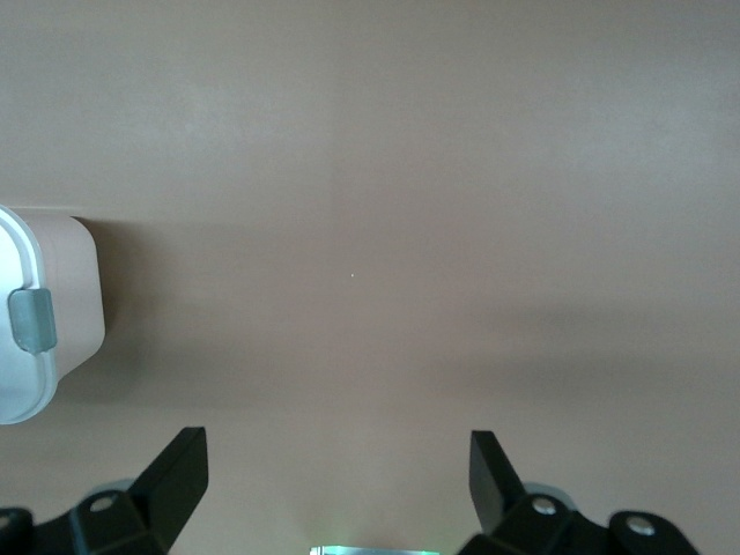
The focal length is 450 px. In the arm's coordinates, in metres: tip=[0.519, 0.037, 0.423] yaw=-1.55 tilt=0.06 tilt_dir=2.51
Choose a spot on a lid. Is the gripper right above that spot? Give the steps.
Lid: pixel (27, 312)
Going straight down, the gripper lands at: (373, 271)
Gap right in the image ≈ -0.333 m
Gap up in the image ≈ -0.014 m
Image right, in the arm's axes = (cos(yaw), sin(yaw)) = (cos(-1.55), sin(-1.55)) = (0.021, -1.000)
Image up, in the arm's axes = (-sin(yaw), cos(yaw)) = (1.000, 0.021)
Move = gap right × image right + gap up × image up = -0.333 × (0.021, -1.000) + (-0.014) × (1.000, 0.021) = (-0.021, 0.333) m
Goal = tip + move = (0.519, 0.037) + (-0.021, 0.333) = (0.498, 0.370) m
Distance to move = √((-0.021)² + 0.333²) = 0.334 m
Lined up (within 0.02 m)? 0.334 ≥ 0.02, so no
